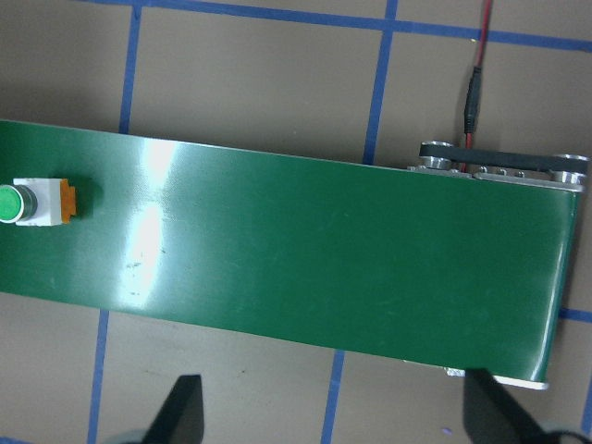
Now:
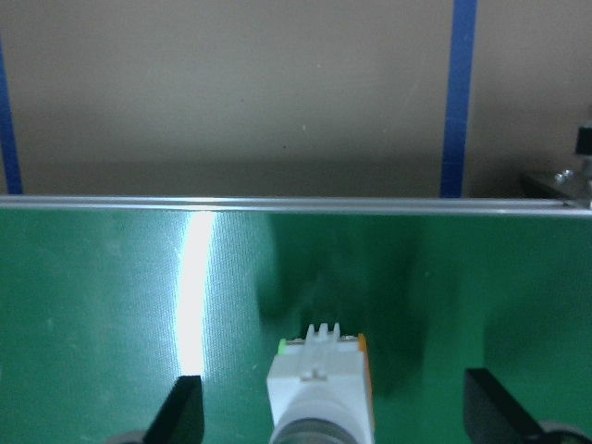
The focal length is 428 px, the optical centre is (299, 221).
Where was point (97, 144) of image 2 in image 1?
[180, 126]
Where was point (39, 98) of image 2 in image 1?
[152, 96]
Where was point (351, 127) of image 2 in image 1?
[319, 136]
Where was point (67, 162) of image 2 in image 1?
[160, 133]
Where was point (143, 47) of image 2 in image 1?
[218, 80]
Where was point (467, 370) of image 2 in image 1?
on the gripper
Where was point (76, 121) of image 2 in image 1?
[171, 112]
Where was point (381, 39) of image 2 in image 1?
[339, 96]
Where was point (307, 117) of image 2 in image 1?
[298, 128]
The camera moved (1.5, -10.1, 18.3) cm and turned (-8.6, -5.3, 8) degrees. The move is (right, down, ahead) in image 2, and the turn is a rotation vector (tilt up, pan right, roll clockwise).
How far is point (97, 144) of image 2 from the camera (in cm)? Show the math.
In image 1: (180, 126)
Lens distortion: small
With the camera's turn undone = (180, 126) rotated by (8.6, 5.3, -8) degrees = (201, 74)
Parallax in x = 201 - 97 = 104 px
Pixels from centre = 201 - 299 = -98 px
Depth = (focal length · move right - pixels from centre · move ahead) / parallax = (428 · 1.5 - (-98) · 18.3) / 104 = (642 - (-1793.4)) / 104 = 2435.4 / 104 = 23.4 cm
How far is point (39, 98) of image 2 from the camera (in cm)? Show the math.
In image 1: (152, 96)
Lens distortion: small
With the camera's turn undone = (152, 96) rotated by (8.6, 5.3, -8) degrees = (168, 48)
Parallax in x = 168 - 39 = 129 px
Pixels from centre = 168 - 299 = -131 px
Depth = (focal length · move right - pixels from centre · move ahead) / parallax = (428 · 1.5 - (-131) · 18.3) / 129 = (642 - (-2397.3)) / 129 = 3039.3 / 129 = 23.6 cm
